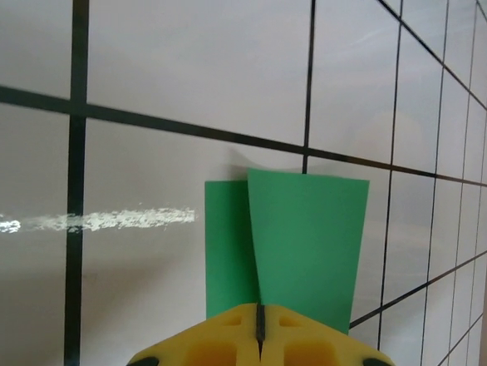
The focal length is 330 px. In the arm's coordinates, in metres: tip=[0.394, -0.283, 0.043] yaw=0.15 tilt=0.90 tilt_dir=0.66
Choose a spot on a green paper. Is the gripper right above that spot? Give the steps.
Green paper: pixel (233, 287)
Where the gripper would land: (193, 294)
Gap right in the image ≈ 0.019 m
Gap up in the image ≈ -0.002 m
Image right, in the arm's axes = (cos(yaw), sin(yaw)) = (cos(0.15), sin(0.15)) = (0.989, 0.149)
Image up, in the arm's axes = (-sin(yaw), cos(yaw)) = (-0.149, 0.989)
Move = gap right · image right + gap up · image up = 0.019 · (0.989, 0.149) + (-0.002) · (-0.149, 0.989) = (0.019, 0.001) m
Target = tip + move = (0.394, -0.283) + (0.019, 0.001) = (0.413, -0.282) m
Distance to move = √(0.019² + 0.001²) = 0.019 m
Lined up (within 0.02 m)? 0.019 < 0.02, so yes
